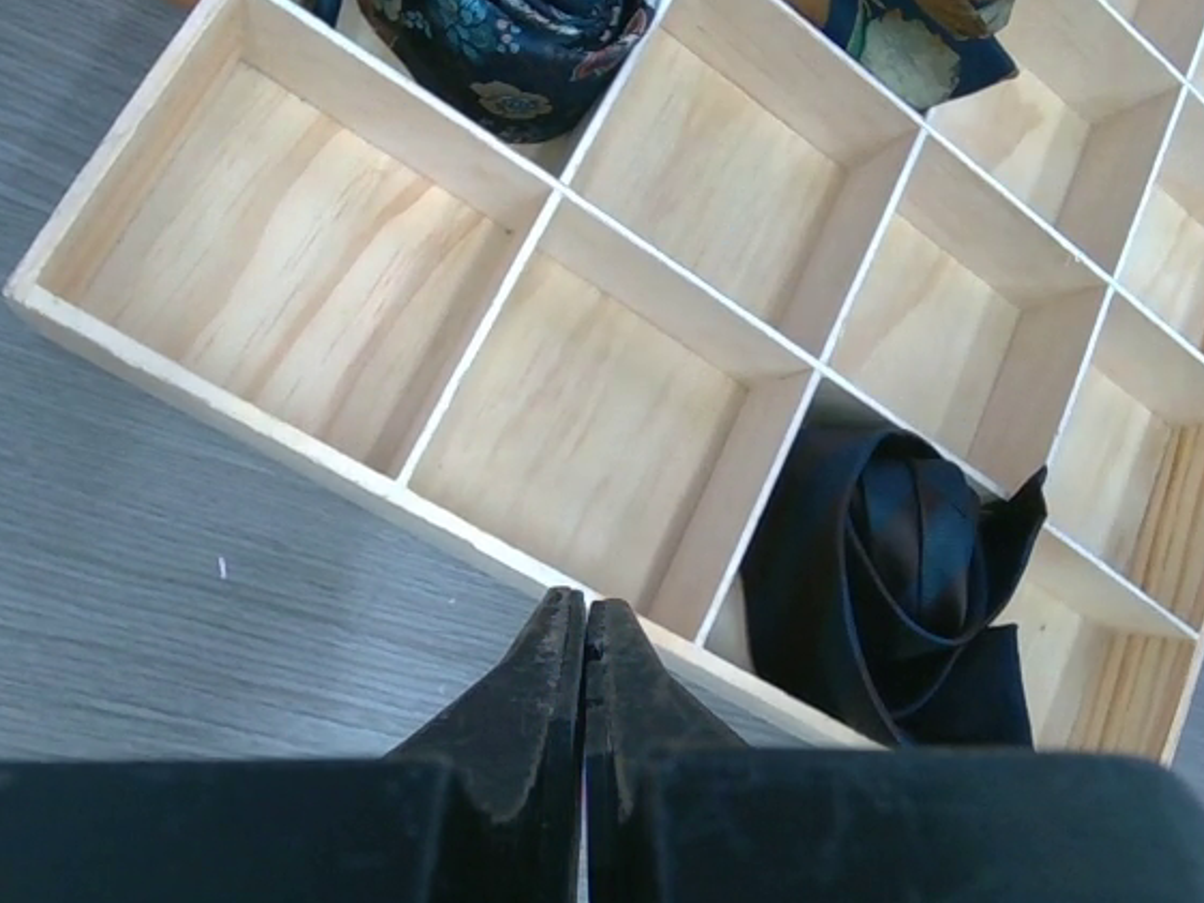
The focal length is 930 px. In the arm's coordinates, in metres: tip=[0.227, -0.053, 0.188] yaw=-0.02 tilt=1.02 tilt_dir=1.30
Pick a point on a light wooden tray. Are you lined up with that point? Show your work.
Light wooden tray: at (531, 337)
Spot straight below the gripper: (389, 604)
Offset right in the picture ≈ 0.048 m
Offset up in the picture ≈ 0.096 m
Picture right, in the arm's axes = (cos(yaw), sin(yaw)) = (cos(-0.02), sin(-0.02)) = (1.000, -0.020)
Picture up, in the arm's axes = (-sin(yaw), cos(yaw)) = (0.020, 1.000)
Move = offset right × picture right + offset up × picture up = 0.048 × (1.000, -0.020) + 0.096 × (0.020, 1.000) = (0.050, 0.095) m
New position = tip + move = (0.227, -0.053) + (0.050, 0.095) = (0.277, 0.042) m
Distance to move = √(0.050² + 0.095²) = 0.107 m
Lined up (within 0.02 m)? 0.107 ≥ 0.02, so no
